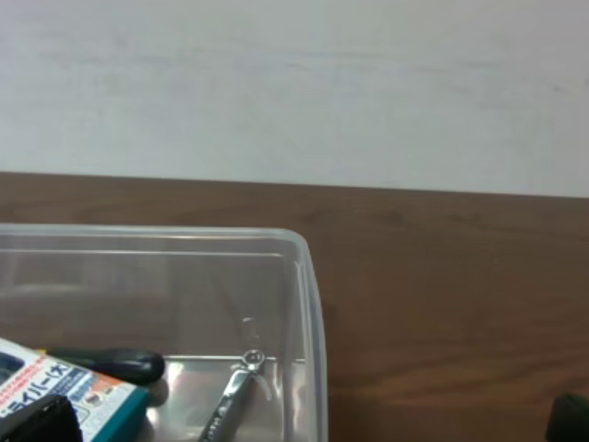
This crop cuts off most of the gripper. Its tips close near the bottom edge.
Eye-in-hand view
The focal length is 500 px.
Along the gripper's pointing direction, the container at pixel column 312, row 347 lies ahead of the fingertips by 5in.
